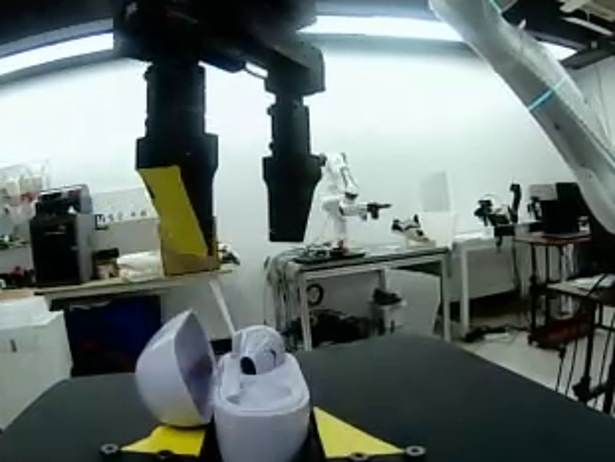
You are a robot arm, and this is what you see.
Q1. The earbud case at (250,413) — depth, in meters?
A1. Approximately 0.101 meters.

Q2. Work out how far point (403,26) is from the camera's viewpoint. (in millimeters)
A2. Approximately 2898 millimeters.

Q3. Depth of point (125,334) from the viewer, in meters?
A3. Approximately 2.570 meters.

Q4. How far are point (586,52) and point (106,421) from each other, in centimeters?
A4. Approximately 513.5 centimeters.

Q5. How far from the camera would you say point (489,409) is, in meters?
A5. Approximately 0.417 meters.

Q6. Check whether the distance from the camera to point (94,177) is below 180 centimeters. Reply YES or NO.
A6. NO.

